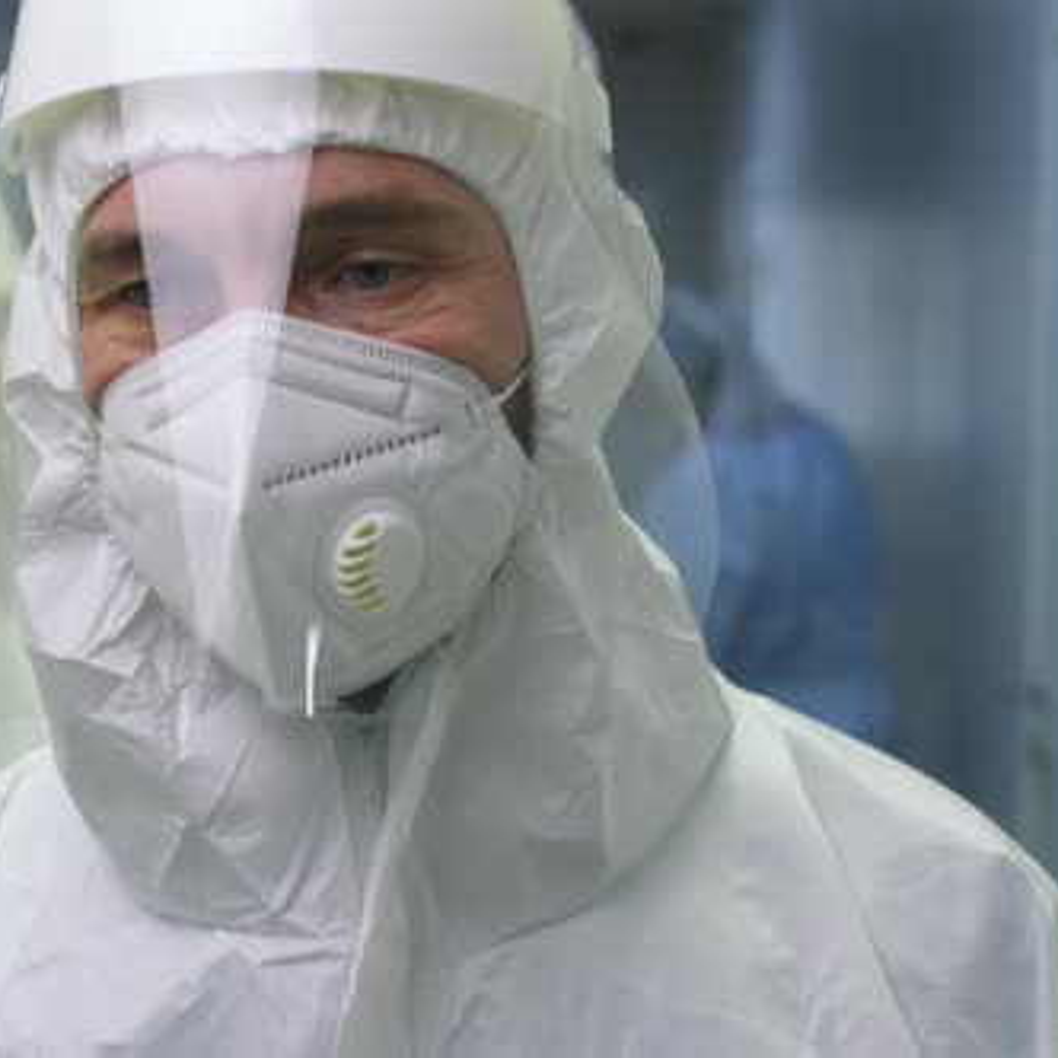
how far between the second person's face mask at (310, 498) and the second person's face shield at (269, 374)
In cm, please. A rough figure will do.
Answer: 5 centimetres
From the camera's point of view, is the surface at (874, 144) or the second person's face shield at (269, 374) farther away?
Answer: The surface at (874, 144)
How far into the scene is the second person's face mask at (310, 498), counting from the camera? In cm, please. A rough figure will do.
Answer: 98 centimetres
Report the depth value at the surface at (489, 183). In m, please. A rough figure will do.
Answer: 1.04 metres
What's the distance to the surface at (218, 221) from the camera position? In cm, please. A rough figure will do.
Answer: 101 centimetres
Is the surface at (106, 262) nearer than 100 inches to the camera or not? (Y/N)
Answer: Y
